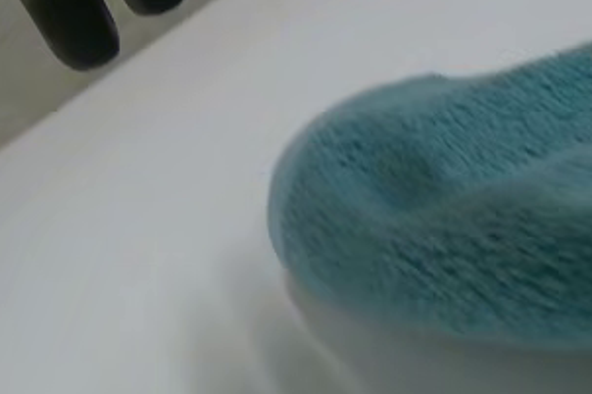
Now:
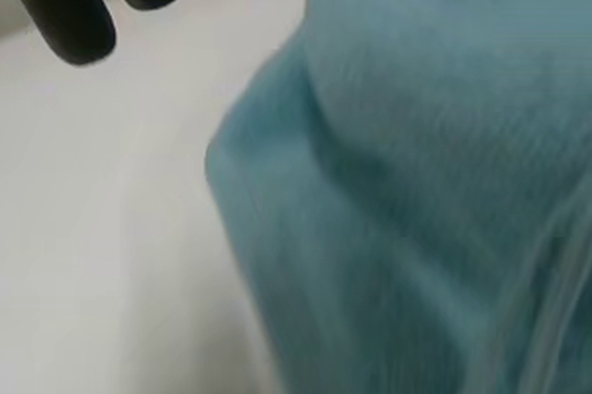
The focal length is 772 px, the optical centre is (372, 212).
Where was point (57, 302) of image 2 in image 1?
out of view
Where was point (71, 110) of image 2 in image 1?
[88, 235]
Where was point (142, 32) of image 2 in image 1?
[132, 125]
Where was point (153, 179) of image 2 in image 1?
[233, 298]
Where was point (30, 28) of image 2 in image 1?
out of view
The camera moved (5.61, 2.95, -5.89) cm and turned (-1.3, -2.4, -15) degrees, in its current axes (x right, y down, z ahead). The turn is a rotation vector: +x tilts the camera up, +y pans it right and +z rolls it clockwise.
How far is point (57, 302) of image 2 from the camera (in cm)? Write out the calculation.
Match in image 1: out of view, so can't triangulate
Estimated depth ≈ 30.1 cm
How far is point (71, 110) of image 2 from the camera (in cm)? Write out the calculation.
Match in image 1: (88, 235)
Lens distortion: small
Without the rotation = (88, 235) rotated by (1.3, 2.4, 15) degrees = (130, 148)
Parallax in x = 130 − 71 = 59 px
Pixels from centre = 130 − 372 = -242 px
Depth = (focal length × move right − pixels from centre × move ahead) ÷ parallax = (772 × 5.61 − (-242) × (-5.89)) ÷ 59 = (4330.92 − 1425.38) ÷ 59 = 2905.54 ÷ 59 = 49.2 cm
